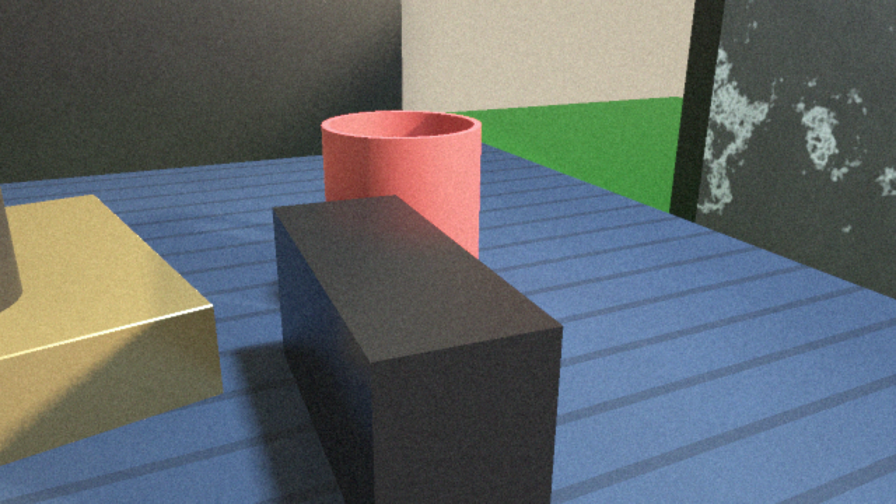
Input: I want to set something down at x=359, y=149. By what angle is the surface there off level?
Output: 90 degrees
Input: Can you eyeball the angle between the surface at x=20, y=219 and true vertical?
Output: 90 degrees
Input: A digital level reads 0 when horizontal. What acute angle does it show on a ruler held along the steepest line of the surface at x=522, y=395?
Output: 90 degrees
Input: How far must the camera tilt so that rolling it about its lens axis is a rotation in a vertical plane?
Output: 20 degrees
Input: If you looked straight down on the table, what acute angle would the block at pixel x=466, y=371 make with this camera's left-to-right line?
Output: 67 degrees
